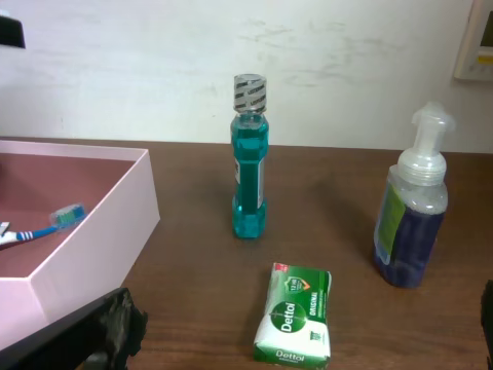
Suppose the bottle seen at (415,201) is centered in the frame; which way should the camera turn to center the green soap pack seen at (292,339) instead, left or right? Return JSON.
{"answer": "left"}

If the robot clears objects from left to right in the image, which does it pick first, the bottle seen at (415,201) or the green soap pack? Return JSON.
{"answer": "the green soap pack"}

